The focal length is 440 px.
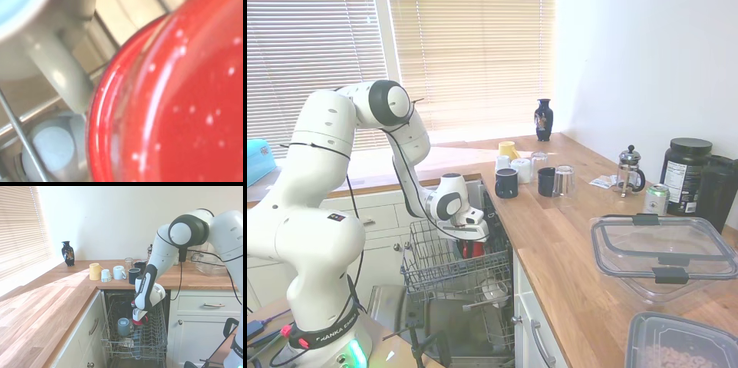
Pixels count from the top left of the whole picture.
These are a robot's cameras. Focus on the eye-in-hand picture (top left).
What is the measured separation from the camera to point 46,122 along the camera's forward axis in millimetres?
227

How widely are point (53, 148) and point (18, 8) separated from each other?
102 mm

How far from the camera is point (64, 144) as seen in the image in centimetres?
21.9

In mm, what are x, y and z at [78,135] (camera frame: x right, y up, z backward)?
(-21, -22, -220)

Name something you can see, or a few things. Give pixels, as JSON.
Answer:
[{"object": "speckled red mug", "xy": [235, 113]}]

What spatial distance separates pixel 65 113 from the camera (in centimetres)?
23.1

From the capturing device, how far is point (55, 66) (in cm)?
15.9

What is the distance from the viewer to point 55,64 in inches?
6.23

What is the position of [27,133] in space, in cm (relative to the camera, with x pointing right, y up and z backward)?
(-4.8, -2.2, -22.7)

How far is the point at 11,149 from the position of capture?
0.230 meters

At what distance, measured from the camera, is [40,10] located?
0.132 metres

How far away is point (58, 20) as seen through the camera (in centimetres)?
15.0

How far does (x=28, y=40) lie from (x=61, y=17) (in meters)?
0.015
